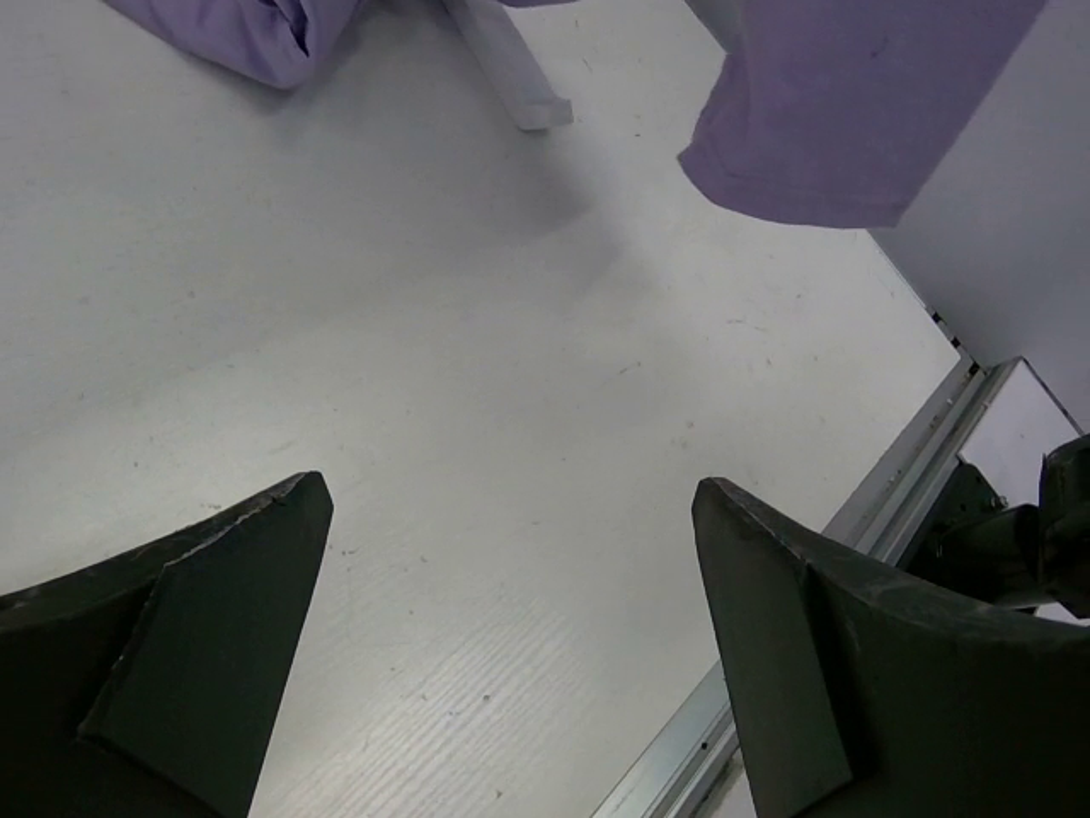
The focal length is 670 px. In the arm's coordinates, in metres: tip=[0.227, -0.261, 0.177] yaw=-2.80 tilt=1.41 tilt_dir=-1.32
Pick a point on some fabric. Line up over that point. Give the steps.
Fabric: at (275, 41)
Going straight down, the gripper lands at: (338, 623)
Error right in the picture: about -0.083 m
Error up in the picture: about 0.266 m
Picture right, in the arm's axes = (cos(yaw), sin(yaw)) = (cos(-2.80), sin(-2.80)) = (-0.942, -0.335)
Picture up, in the arm's axes = (-sin(yaw), cos(yaw)) = (0.335, -0.942)
Move = error right * picture right + error up * picture up = -0.083 * (-0.942, -0.335) + 0.266 * (0.335, -0.942) = (0.167, -0.223) m
Target = tip + move = (0.227, -0.261) + (0.167, -0.223) = (0.394, -0.484) m
Length of the move = sqrt(0.167^2 + (-0.223)^2) = 0.279 m
Lined up already (within 0.02 m)? 0.279 >= 0.02, so no
